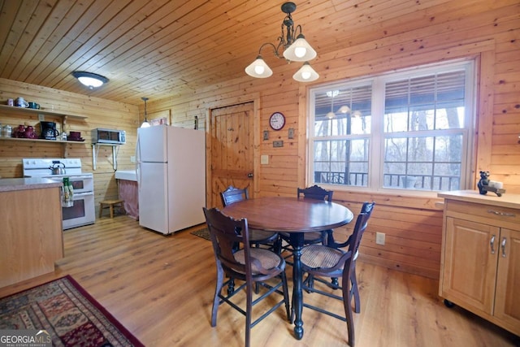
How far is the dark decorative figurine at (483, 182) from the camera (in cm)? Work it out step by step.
Opposite edges: (484, 170), (481, 194)
True size ≈ 18.8 cm
Apparent size = √((484 − 481)² + (194 − 170)²) = 24 px
Focal length ≈ 210 px
Depth = focal length × true size / apparent size = 210 × 18.8 / 24 = 164.5 cm
